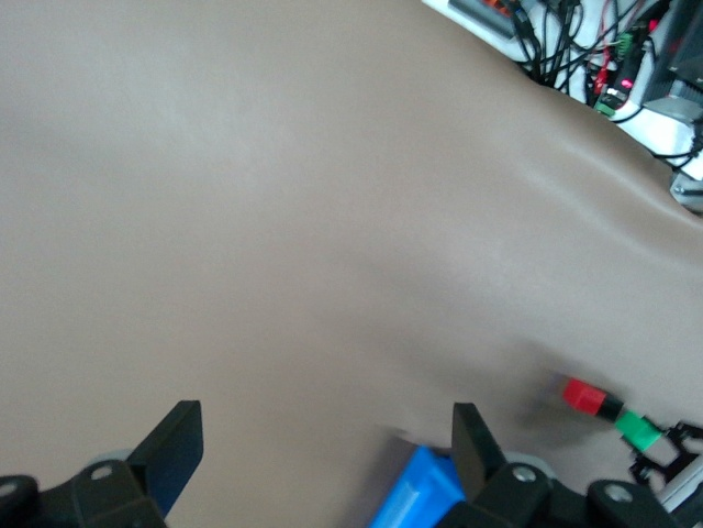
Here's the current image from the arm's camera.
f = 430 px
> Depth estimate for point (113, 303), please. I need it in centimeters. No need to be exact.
About 55 centimeters
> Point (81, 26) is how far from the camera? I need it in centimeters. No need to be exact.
About 49 centimeters
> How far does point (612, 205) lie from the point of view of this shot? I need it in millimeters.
About 580 millimeters
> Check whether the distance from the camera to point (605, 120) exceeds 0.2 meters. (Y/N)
Y
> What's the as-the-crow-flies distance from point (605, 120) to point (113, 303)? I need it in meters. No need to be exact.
About 0.68 meters
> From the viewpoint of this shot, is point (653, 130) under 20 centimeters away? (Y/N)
N
